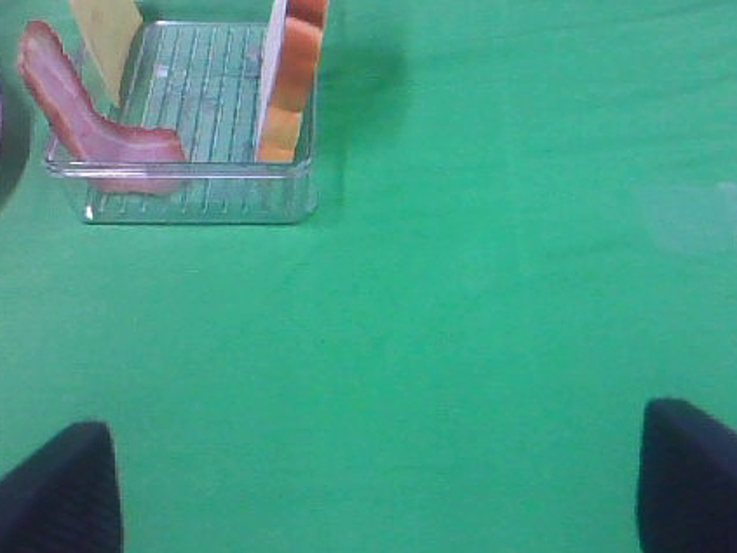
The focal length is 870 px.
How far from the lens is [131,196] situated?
463mm

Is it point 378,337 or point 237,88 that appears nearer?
point 378,337

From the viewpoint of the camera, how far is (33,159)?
48.6cm

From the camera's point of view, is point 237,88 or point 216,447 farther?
point 237,88

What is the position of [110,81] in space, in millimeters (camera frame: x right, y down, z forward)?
(-150, -113, 503)

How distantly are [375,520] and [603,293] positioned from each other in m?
0.164

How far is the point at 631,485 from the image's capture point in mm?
376

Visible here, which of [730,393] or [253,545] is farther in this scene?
[730,393]

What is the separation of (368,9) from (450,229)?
0.640ft

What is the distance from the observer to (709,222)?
46.7 cm

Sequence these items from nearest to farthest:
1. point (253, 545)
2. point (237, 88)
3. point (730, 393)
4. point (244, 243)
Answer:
1. point (253, 545)
2. point (730, 393)
3. point (244, 243)
4. point (237, 88)

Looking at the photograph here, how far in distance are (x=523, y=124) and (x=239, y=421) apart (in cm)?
24.5

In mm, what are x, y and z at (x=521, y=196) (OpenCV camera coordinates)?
(84, -44, 475)

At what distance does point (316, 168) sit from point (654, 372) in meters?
0.209

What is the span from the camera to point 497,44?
0.554m

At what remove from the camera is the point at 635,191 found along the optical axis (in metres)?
0.480

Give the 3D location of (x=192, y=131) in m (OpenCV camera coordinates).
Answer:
(-0.102, -0.084, 0.502)

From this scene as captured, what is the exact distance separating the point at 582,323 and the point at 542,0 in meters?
0.262

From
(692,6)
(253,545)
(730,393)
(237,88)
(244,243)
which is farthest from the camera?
(692,6)

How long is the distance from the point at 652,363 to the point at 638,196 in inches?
4.22

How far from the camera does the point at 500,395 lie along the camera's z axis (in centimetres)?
40.0

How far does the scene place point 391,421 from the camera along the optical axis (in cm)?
39.1

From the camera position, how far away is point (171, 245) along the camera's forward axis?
1.481 feet
